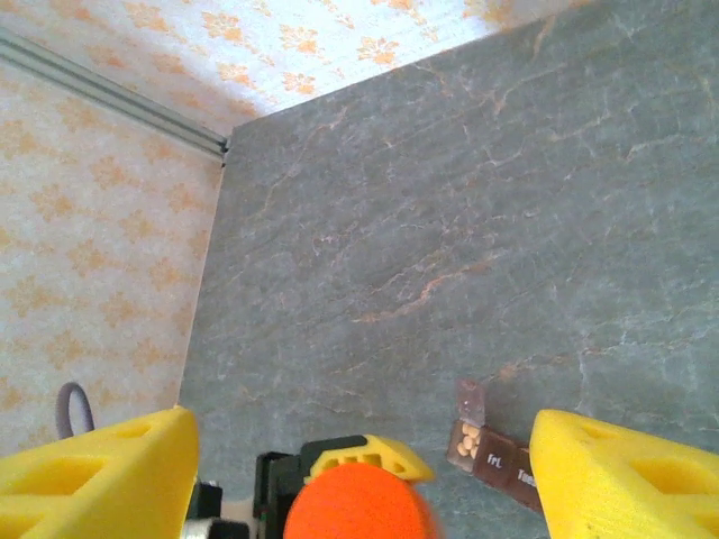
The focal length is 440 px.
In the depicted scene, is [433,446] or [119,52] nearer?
[433,446]

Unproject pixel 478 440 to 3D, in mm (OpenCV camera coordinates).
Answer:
(95, 147, 366)

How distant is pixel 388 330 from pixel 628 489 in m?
0.409

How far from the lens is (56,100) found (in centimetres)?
65.4

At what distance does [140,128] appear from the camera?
746 millimetres

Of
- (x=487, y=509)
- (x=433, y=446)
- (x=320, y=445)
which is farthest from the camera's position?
(x=433, y=446)

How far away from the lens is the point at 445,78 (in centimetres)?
49.2

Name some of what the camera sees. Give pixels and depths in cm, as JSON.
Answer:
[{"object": "bottle cap", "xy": [360, 508], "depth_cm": 15.3}, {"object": "containers", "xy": [501, 458], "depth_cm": 34.3}]

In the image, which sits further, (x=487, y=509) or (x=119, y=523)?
(x=487, y=509)

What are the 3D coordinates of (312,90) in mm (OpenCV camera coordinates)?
(-73, -252, 628)

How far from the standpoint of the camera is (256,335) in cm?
61.3

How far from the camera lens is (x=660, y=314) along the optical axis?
0.315 meters

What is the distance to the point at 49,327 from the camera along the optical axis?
649mm

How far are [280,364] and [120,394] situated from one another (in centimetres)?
34.3

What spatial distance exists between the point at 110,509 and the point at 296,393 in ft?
1.620

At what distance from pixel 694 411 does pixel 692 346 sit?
0.141 ft

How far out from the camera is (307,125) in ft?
2.108

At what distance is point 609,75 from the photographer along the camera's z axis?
37.5cm
